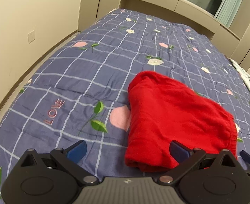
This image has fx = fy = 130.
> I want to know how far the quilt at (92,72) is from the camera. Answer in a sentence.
The camera is separated from the quilt at (92,72) by 28.3 cm.
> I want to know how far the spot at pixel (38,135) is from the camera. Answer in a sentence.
The camera is separated from the spot at pixel (38,135) by 16.3 cm.
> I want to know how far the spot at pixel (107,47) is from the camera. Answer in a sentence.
The camera is separated from the spot at pixel (107,47) by 38.0 cm.
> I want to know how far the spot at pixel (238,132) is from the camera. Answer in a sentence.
The camera is separated from the spot at pixel (238,132) by 27.2 cm.
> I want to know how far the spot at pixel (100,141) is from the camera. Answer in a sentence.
The camera is separated from the spot at pixel (100,141) by 18.9 cm.
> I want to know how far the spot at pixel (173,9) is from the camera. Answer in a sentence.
The camera is separated from the spot at pixel (173,9) by 125.1 cm.
